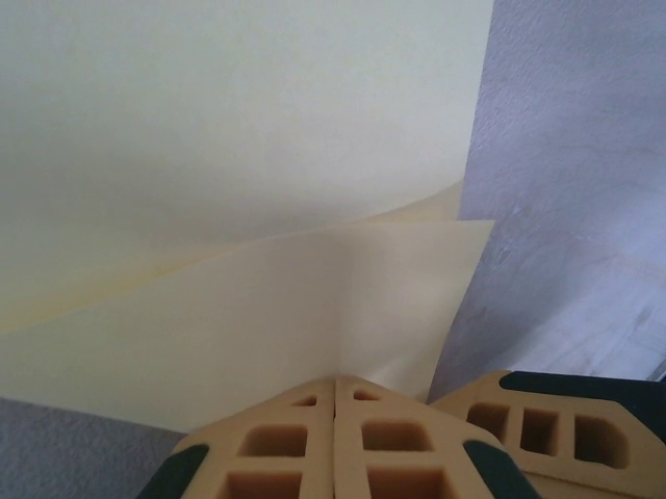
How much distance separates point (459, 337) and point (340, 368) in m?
0.05

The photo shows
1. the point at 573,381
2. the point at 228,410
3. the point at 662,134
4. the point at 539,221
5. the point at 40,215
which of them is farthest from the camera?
the point at 662,134

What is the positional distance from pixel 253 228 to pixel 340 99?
26mm

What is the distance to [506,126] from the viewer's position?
0.313 ft

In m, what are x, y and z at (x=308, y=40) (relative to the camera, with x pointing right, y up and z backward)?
(-0.003, 0.031, -0.060)

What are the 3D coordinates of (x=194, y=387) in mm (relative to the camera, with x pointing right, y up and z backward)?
(-23, -24, -69)

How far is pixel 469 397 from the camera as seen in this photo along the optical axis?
0.11 metres

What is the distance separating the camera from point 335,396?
3.14 inches

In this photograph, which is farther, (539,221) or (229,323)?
(539,221)

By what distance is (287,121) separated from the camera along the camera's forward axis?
0.208 ft

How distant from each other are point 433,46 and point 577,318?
0.15 meters

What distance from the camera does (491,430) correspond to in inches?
4.19

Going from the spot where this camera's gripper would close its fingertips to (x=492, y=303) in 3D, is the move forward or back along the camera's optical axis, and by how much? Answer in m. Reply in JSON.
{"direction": "forward", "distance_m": 0.030}

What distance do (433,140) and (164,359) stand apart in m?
0.07

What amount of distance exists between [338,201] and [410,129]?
21mm

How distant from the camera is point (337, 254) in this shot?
7.8cm

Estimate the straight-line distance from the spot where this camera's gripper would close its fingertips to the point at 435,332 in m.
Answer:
0.03

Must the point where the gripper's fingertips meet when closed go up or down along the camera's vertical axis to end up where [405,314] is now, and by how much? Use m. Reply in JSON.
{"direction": "up", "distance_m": 0.018}

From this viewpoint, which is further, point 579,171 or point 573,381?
point 579,171

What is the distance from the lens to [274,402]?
0.08m

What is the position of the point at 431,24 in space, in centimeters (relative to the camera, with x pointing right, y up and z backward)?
(1.8, 4.0, -7.2)

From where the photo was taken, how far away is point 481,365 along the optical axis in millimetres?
135

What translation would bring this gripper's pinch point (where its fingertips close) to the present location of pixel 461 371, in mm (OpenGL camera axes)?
(41, -6, -35)

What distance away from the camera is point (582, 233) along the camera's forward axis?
5.65 inches

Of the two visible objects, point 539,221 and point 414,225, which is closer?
point 414,225

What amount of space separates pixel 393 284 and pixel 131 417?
5.6 cm

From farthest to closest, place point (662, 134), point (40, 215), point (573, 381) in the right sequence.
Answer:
1. point (662, 134)
2. point (573, 381)
3. point (40, 215)
